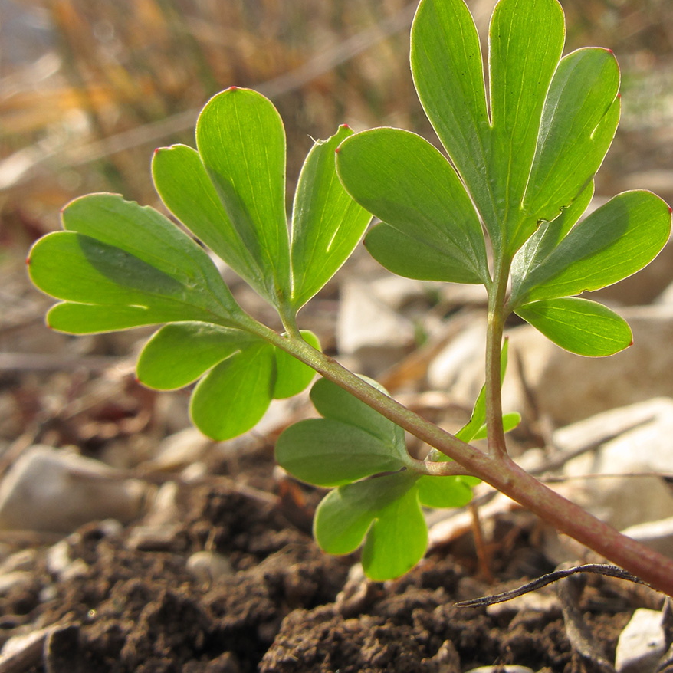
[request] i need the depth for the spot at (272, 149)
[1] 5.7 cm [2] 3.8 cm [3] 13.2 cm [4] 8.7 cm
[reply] 4
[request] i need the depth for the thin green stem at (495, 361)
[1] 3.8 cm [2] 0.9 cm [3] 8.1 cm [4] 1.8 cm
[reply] 3
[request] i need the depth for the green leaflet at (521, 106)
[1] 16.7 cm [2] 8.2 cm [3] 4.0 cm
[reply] 2
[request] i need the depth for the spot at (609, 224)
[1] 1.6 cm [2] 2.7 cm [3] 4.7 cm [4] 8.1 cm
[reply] 4
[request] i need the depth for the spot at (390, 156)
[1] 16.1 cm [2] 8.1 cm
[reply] 2
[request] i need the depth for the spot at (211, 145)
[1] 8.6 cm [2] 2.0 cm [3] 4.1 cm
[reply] 1
